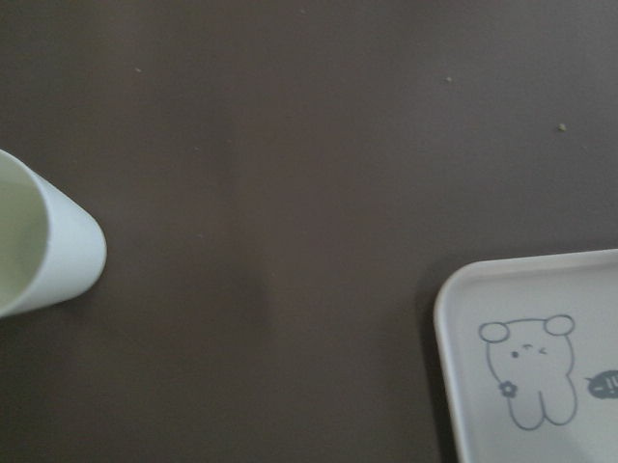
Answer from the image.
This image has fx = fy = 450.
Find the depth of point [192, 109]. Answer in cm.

29.0cm

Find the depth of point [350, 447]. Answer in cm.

25.9cm

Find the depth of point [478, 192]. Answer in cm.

28.9cm

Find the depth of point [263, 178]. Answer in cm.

28.4cm

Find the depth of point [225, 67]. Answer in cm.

29.6cm

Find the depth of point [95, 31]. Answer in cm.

29.6cm

